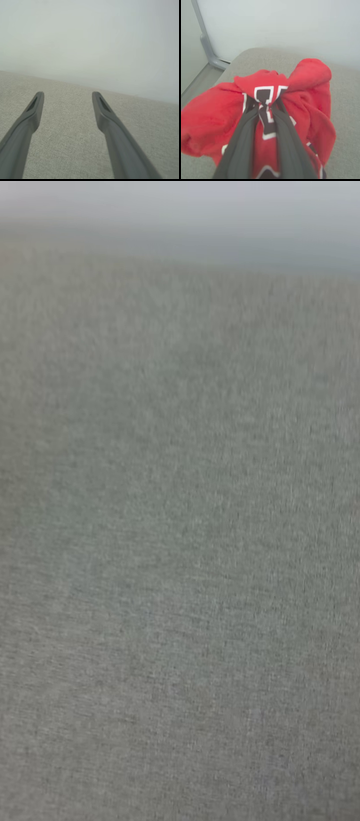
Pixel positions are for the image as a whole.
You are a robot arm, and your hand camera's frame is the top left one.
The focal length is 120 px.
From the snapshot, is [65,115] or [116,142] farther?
[65,115]

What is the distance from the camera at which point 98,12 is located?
16.66 inches

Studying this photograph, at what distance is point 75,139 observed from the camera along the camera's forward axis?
216 mm

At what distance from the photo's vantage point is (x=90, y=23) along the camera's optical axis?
44.4 cm

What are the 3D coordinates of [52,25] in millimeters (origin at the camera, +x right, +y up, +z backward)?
(-149, 263, -474)

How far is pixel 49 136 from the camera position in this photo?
21.4 cm

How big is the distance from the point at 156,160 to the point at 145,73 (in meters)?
0.347

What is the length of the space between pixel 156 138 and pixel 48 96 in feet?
0.823

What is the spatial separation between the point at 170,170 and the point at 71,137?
0.156 meters

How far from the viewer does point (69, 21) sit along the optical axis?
0.453 meters

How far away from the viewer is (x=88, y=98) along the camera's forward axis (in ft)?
1.089

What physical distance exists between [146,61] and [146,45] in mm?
55

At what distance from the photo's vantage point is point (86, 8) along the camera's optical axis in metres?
0.424

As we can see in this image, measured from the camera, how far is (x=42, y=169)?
0.548 ft

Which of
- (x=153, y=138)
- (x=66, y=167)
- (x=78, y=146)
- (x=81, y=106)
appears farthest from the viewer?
(x=81, y=106)

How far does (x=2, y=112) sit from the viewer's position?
24.6 centimetres

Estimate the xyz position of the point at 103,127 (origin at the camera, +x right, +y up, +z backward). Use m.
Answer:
(0.009, -0.025, -0.084)

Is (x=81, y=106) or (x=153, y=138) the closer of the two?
(x=153, y=138)

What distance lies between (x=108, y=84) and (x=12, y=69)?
53.6 cm

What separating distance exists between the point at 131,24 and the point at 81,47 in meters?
0.188

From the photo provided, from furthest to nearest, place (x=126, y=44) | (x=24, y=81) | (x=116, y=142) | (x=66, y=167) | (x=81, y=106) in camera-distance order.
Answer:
(x=126, y=44), (x=24, y=81), (x=81, y=106), (x=66, y=167), (x=116, y=142)

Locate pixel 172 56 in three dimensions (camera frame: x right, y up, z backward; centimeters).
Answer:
(27.1, 10.9, -44.7)

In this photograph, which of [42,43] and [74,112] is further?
[42,43]
